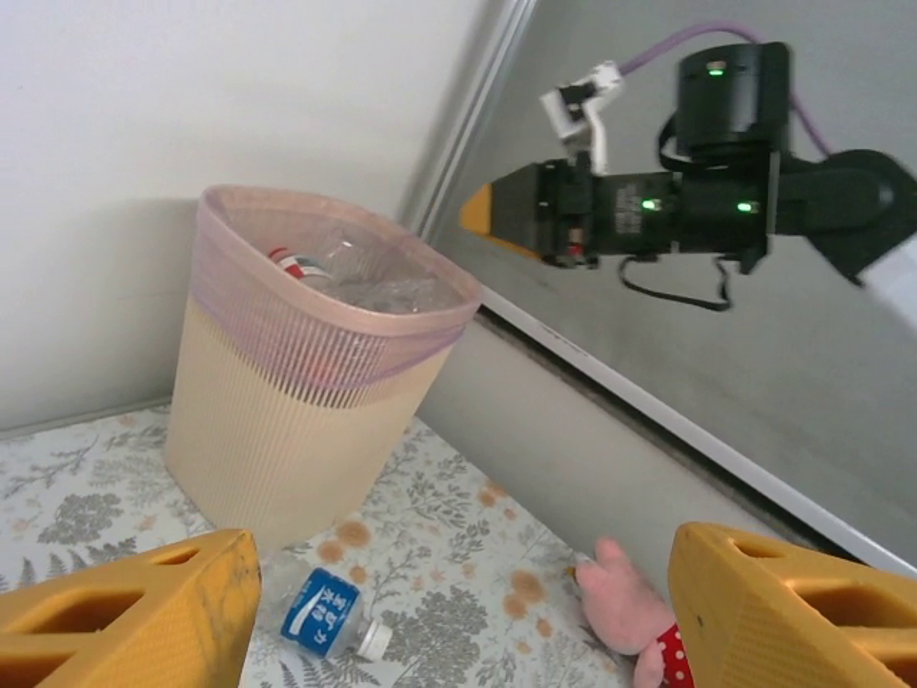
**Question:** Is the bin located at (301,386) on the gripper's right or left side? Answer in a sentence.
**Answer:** In this image, the bin located at (301,386) sits on the gripper's left.

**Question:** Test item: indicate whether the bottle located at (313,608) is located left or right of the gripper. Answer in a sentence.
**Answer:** With the gripper as reference, the bottle located at (313,608) sits to the left.

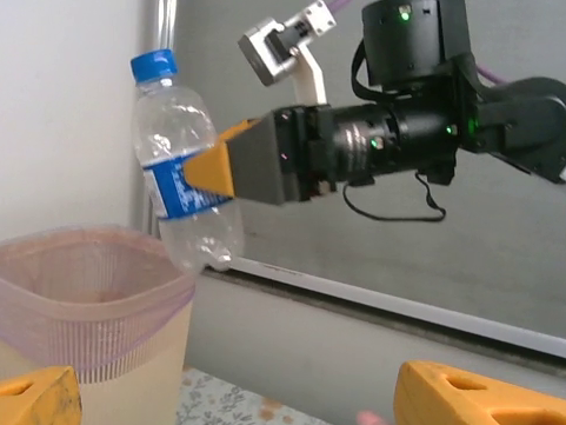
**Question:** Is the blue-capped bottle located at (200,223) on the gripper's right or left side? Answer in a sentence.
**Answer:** In this image, the blue-capped bottle located at (200,223) sits on the gripper's left.

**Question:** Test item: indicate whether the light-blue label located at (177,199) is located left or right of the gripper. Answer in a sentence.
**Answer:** With the gripper as reference, the light-blue label located at (177,199) sits to the left.

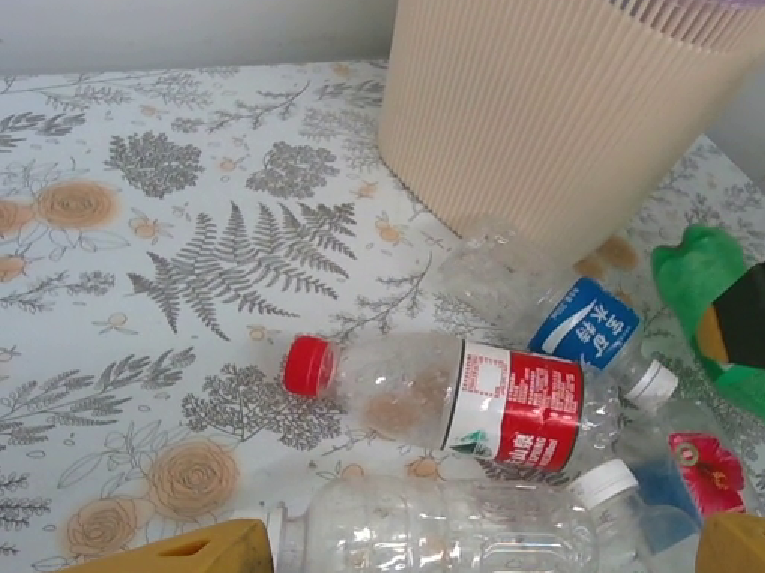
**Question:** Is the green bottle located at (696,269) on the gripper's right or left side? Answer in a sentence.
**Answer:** In this image, the green bottle located at (696,269) sits on the gripper's right.

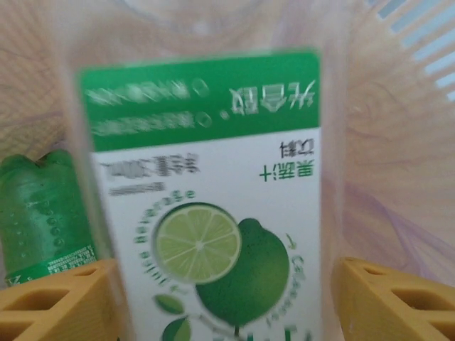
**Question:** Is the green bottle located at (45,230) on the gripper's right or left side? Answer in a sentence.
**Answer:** In this image, the green bottle located at (45,230) sits on the gripper's left.

